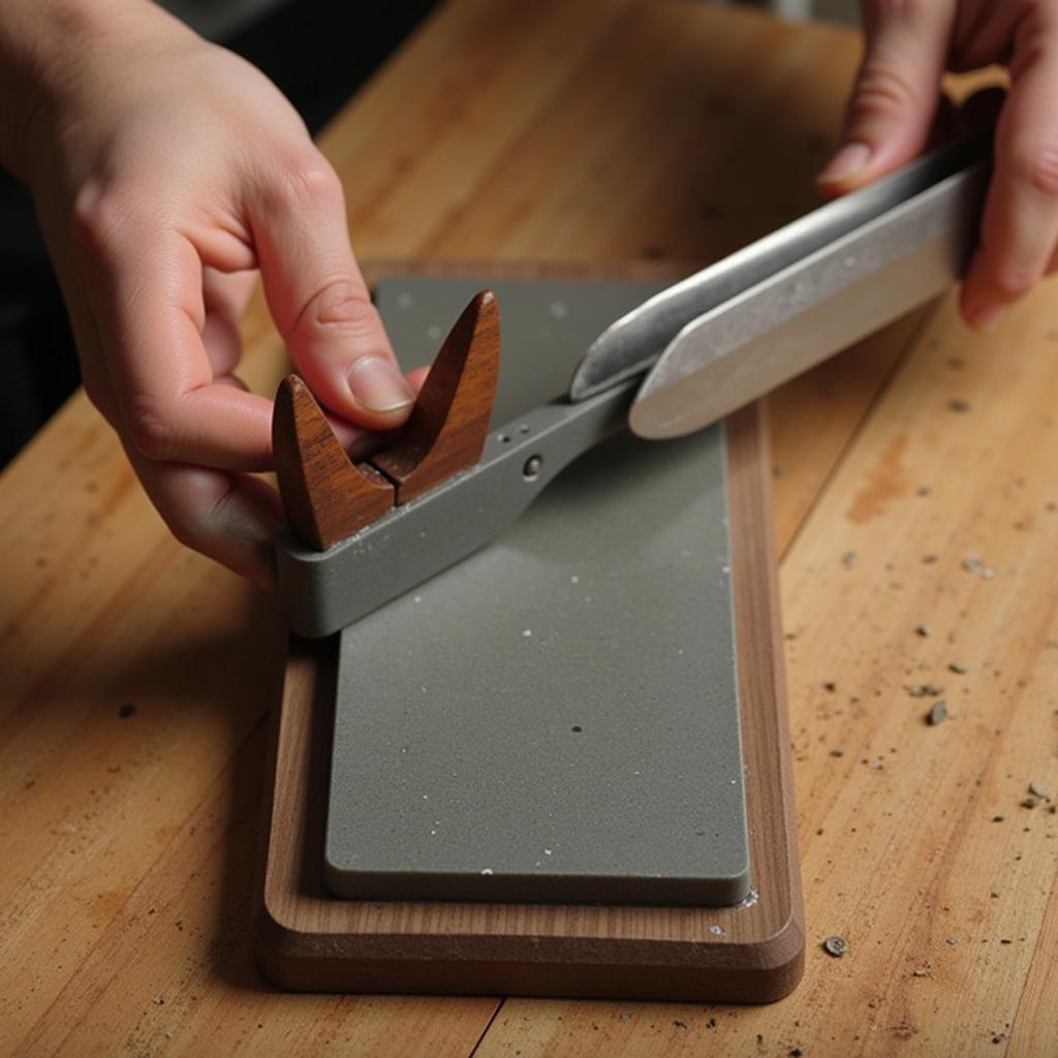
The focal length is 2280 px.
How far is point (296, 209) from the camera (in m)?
0.46
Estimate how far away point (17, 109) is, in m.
0.49
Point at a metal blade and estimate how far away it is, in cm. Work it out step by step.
Location: (756, 268)
Endpoints: (569, 389), (988, 131)
Span in pixels = √((988 − 569)² + (389 − 131)²) = 492 px
Real span ≈ 10.1 cm
Distance from the camera = focal length × real span / span in pixels = 2280 × 10.1 / 492 = 46.8 cm
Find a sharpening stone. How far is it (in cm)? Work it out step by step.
Location: (553, 663)
Endpoints: (531, 900), (586, 282)
Span in pixels = √((586 − 531)² + (900 − 282)²) = 620 px
Real span ≈ 11.6 cm
Distance from the camera = focal length × real span / span in pixels = 2280 × 11.6 / 620 = 42.7 cm
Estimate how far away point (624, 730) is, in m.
0.42
